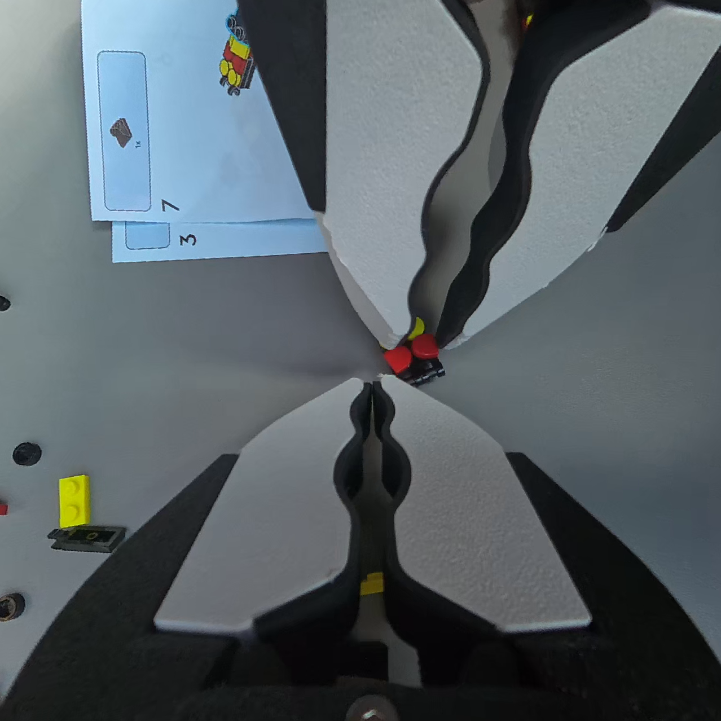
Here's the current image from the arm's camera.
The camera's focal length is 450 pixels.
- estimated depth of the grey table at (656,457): 14.1 centimeters
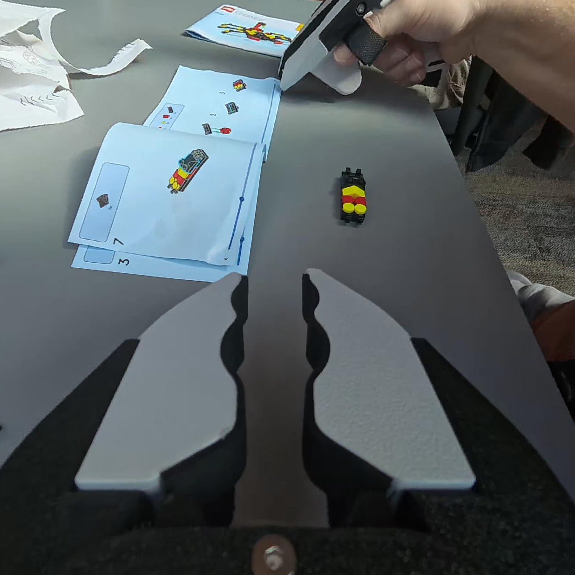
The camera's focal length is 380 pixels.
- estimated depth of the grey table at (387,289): 23.2 centimeters
